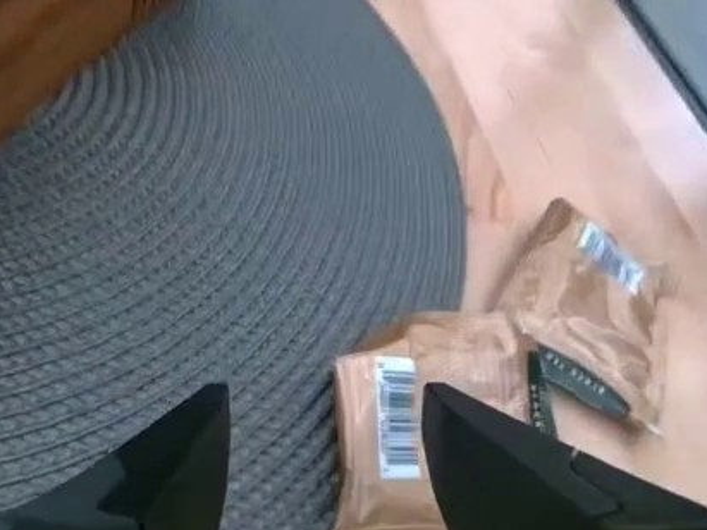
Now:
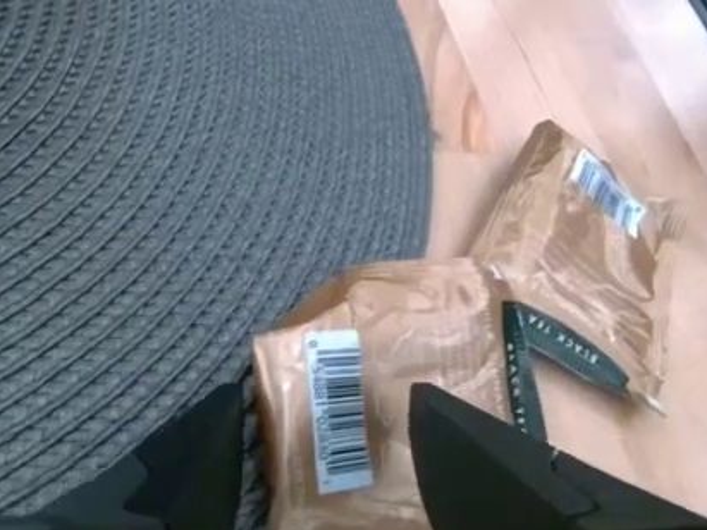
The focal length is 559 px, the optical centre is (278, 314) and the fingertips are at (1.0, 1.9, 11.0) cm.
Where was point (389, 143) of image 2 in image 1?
[431, 215]
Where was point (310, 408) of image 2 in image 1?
[376, 413]
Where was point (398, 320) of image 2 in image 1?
[444, 355]
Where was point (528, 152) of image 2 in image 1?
[545, 223]
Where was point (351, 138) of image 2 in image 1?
[401, 210]
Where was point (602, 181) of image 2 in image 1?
[607, 247]
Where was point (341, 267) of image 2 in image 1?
[396, 310]
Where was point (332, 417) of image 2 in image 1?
[392, 421]
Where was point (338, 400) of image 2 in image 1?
[397, 409]
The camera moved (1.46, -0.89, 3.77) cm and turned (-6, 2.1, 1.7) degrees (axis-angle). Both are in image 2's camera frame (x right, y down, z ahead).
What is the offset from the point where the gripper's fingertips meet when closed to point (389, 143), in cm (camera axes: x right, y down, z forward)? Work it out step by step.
In image 1: (431, 215)
Lens distortion: small
Corrected for the turn = (431, 215) rotated by (6, -2.1, -1.7) degrees = (409, 150)
Disparity in x = 409 - 389 = 20 px
Pixels from centre = 409 - 278 = 131 px
Depth = (focal length * move right - pixels from centre * move ahead) / disparity = (559 * 1.46 - 131 * 3.77) / 20 = (816.14 - 493.87) / 20 = 322.27 / 20 = 16.1 cm
Right of the camera = (x - centre x) * depth / focal length = (389 - 278) * 16.1 / 559 = 3.2 cm
Down from the camera = (y - centre y) * depth / focal length = (143 - 314) * 16.1 / 559 = -4.9 cm
Offset = (right, down, depth) - fingertips = (3.2, -4.9, 16.1) - (1.0, 1.9, 11.0) = (2.2, -6.8, 5.1) cm
Between the fingers? no
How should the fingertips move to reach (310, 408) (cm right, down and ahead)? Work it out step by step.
In image 1: (376, 413)
Lens distortion: small
Corrected for the turn = (376, 413) rotated by (6, -2.1, -1.7) degrees = (356, 351)
Disparity in y = 351 - 408 = -57 px
Pixels from centre = 351 - 314 = 37 px
Depth = (focal length * move down - pixels from centre * move ahead) / disparity = (559 * (-0.89) - 37 * 3.77) / (-57) = (-497.51 - 139.49) / (-57) = -637 / (-57) = 11.2 cm
Right of the camera = (x - centre x) * depth / focal length = (310 - 278) * 11.2 / 559 = 0.6 cm
Down from the camera = (y - centre y) * depth / focal length = (408 - 314) * 11.2 / 559 = 1.9 cm
Offset = (right, down, depth) - fingertips = (0.6, 1.9, 11.2) - (1.0, 1.9, 11.0) = (-0.4, 0.0, 0.2) cm
Between the fingers? yes
